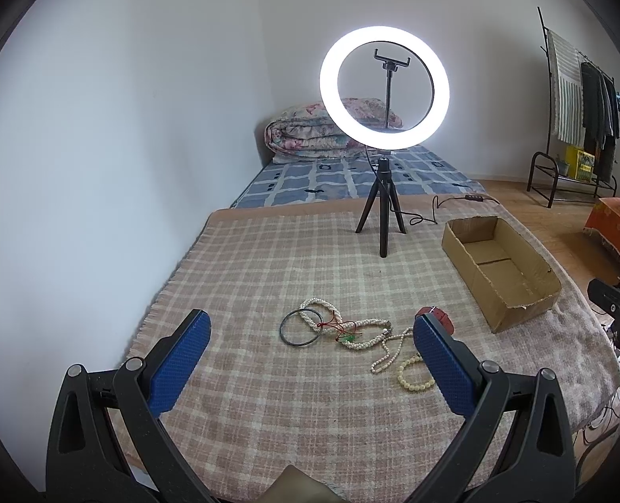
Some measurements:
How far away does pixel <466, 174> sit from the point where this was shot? Pixel <466, 174> sits about 1.675 meters away.
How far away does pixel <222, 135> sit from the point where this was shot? Pixel <222, 135> sits about 0.810 meters away.
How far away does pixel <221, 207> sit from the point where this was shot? Pixel <221, 207> sits about 0.823 meters away.
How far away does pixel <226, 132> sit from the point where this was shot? Pixel <226, 132> sits about 0.831 meters away.
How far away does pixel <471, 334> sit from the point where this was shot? Pixel <471, 334> sits about 0.308 meters away.
